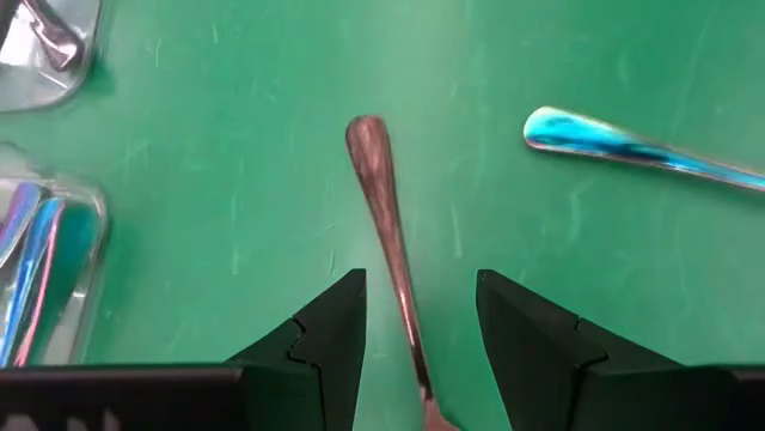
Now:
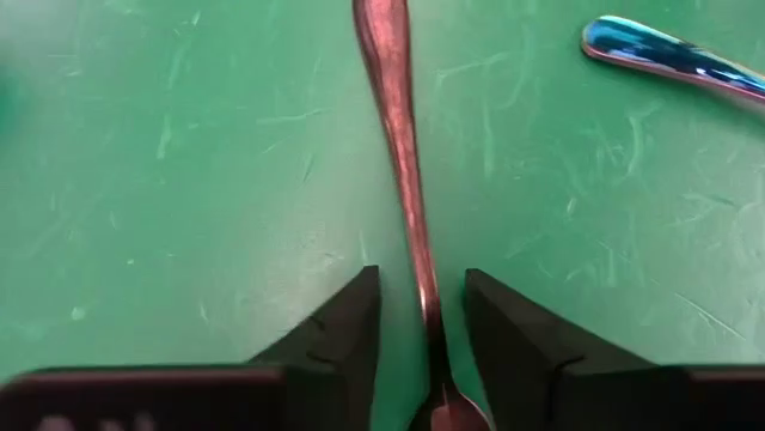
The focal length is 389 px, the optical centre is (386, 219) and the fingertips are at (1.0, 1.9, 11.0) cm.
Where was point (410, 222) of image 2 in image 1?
[402, 300]
